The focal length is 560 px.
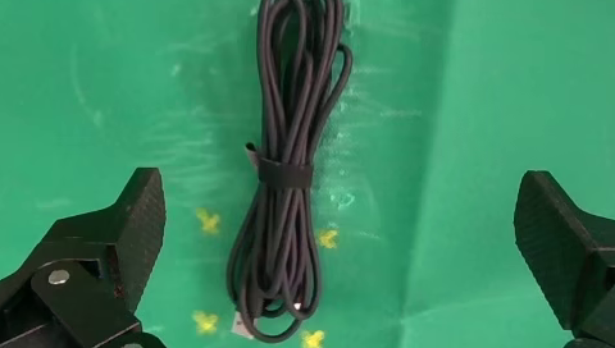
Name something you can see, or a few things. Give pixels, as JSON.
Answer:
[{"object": "data cable", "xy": [287, 152]}]

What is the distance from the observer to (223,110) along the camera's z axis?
0.29m

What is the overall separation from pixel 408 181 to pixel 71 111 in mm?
181

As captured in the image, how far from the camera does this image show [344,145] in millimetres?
290

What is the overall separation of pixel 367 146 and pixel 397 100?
2.8 centimetres

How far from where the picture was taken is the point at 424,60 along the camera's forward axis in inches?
10.81

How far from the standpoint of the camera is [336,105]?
0.932 feet

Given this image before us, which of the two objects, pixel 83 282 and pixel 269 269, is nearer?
pixel 83 282

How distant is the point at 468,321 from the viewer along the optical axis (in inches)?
12.28

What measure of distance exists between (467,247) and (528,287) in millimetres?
41

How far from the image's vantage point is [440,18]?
0.881 feet

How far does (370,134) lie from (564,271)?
0.17 m

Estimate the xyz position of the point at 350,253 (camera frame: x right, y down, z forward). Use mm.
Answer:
(24, 44, 307)

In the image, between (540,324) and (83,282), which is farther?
(540,324)

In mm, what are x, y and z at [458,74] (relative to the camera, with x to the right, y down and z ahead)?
(75, -50, 275)

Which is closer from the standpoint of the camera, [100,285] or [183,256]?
[100,285]

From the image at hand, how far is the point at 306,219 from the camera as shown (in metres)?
0.29

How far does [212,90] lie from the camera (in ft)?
0.94
